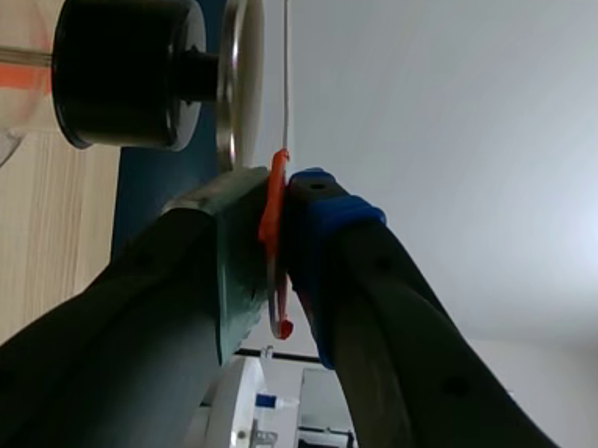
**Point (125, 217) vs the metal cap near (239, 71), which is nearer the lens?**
Should be the metal cap near (239, 71).

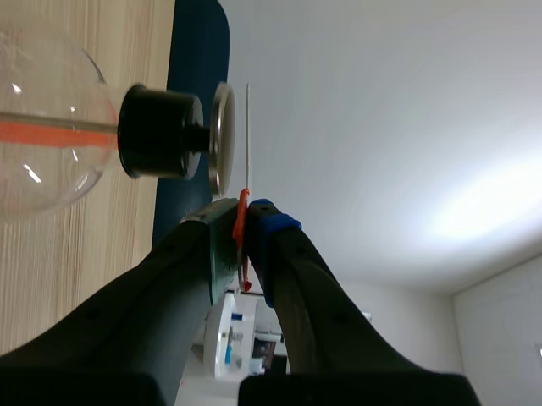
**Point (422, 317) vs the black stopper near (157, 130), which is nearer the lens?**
Should be the black stopper near (157, 130).

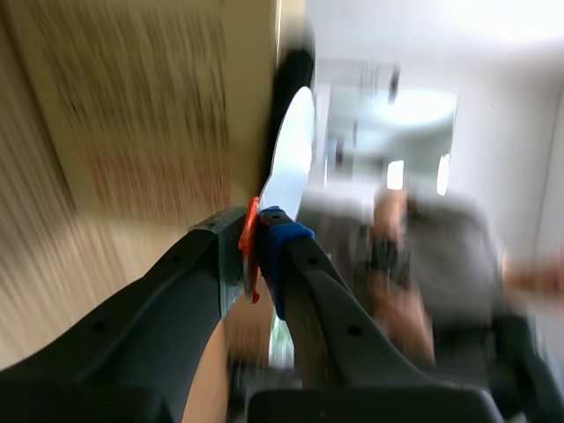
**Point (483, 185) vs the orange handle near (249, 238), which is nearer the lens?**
Should be the orange handle near (249, 238).

